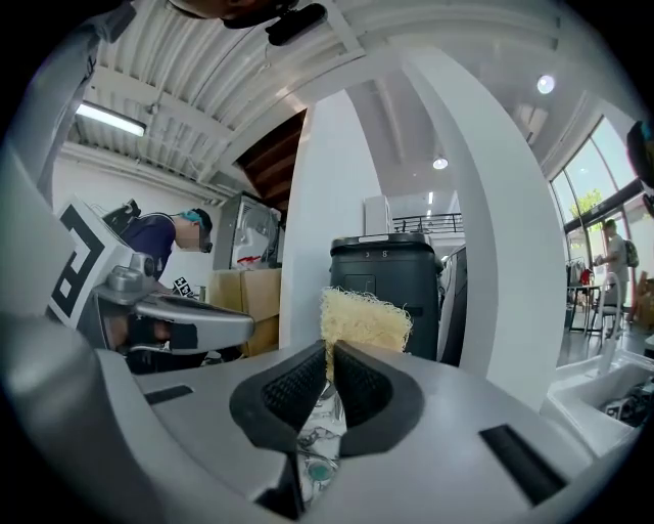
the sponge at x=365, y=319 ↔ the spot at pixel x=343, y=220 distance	1.41 metres
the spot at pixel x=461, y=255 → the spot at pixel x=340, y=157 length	1.49 metres
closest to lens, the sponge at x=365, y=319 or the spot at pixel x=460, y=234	The sponge at x=365, y=319
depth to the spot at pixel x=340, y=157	1.48 metres
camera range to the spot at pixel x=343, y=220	1.44 metres
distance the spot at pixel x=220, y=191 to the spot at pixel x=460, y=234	6.64 metres
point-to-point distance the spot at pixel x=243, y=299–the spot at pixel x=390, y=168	4.82 metres
